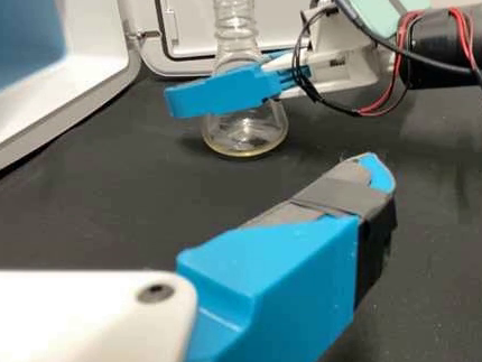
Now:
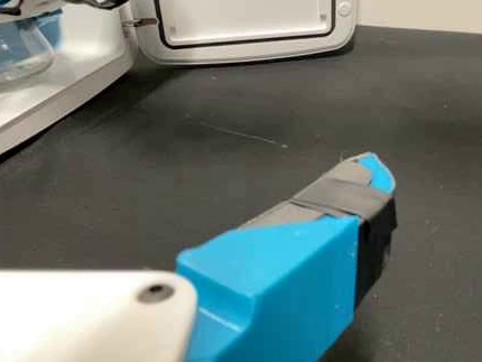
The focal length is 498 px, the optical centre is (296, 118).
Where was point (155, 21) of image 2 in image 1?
[158, 34]
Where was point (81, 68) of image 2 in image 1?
[85, 81]
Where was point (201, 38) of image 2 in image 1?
[203, 50]
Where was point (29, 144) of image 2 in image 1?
[35, 155]
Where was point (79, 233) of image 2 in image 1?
[83, 244]
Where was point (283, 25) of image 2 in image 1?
[285, 36]
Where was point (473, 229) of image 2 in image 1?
[473, 238]
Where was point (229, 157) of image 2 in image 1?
[231, 167]
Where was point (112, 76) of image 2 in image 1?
[117, 88]
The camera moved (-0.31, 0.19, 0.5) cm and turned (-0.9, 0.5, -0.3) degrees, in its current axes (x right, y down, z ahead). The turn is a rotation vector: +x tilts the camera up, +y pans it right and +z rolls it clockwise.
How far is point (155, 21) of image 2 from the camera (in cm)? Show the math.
Same point in image 1: (158, 34)
Lens distortion: small
Corrected for the turn = (158, 34) rotated by (0.9, -0.5, 0.3) degrees = (153, 25)
Shift in y = 25 − 21 = 4 px, too small to triangulate
Estimated depth ≈ 59.0 cm
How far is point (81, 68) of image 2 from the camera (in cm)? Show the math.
Same point in image 1: (85, 81)
Lens distortion: small
Corrected for the turn = (85, 81) rotated by (0.9, -0.5, 0.3) degrees = (80, 72)
Shift in y = 72 − 68 = 4 px, too small to triangulate
Estimated depth ≈ 54.7 cm
